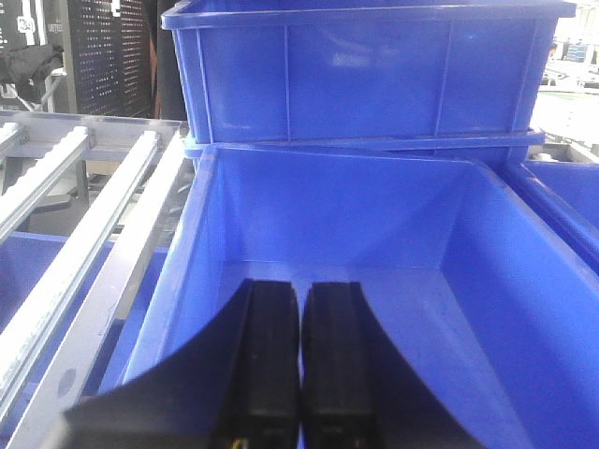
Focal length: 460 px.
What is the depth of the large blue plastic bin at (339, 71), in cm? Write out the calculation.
Real size ≈ 41.8 cm
Opposite edges: (181, 71), (542, 71)
Size in pixels = 542 - 181 = 361 px
Depth = focal length × real size / size in pixels = 460 × 41.8 / 361 = 53.3 cm
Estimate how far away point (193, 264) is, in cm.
35.4
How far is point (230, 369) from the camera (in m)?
0.08
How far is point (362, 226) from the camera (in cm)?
58.8
